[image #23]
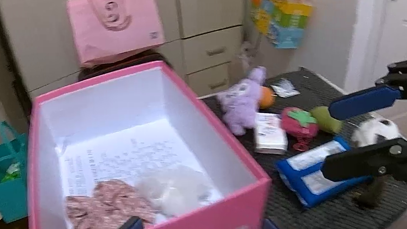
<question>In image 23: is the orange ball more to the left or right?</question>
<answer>right</answer>
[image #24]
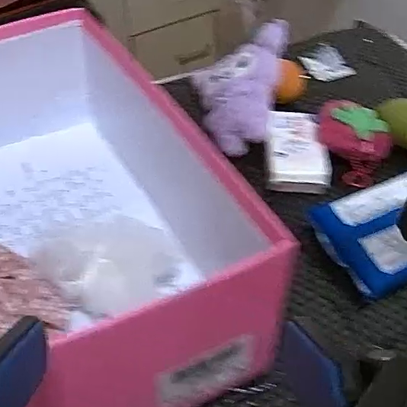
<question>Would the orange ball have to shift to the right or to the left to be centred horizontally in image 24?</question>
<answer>left</answer>
